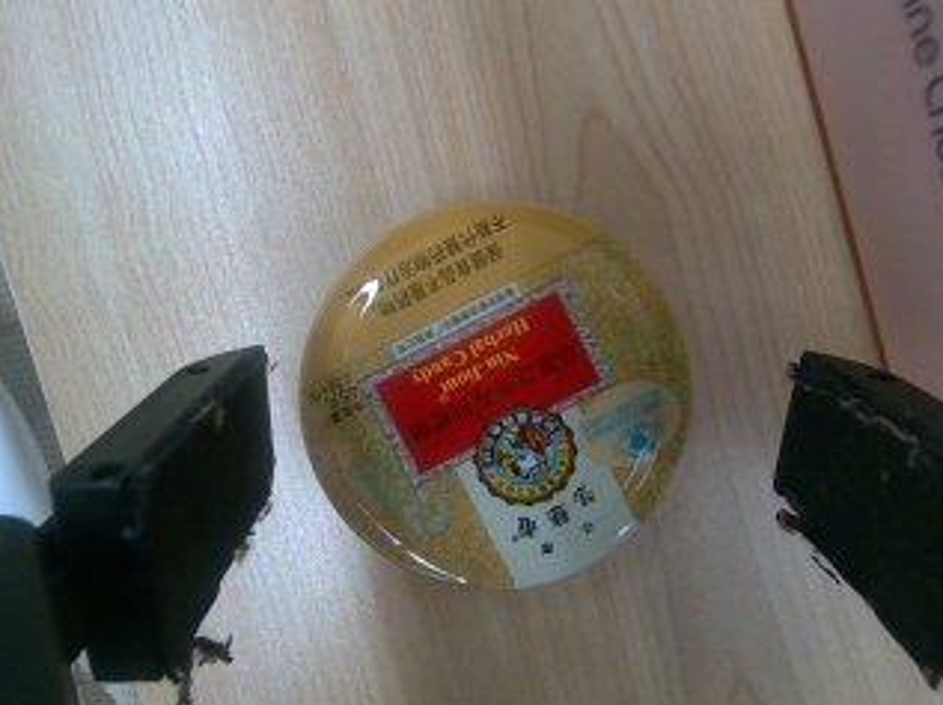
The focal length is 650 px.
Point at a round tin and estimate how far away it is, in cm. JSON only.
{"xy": [495, 400], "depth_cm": 11.5}
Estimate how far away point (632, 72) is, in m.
0.135
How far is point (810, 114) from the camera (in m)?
0.137
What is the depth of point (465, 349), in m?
0.115
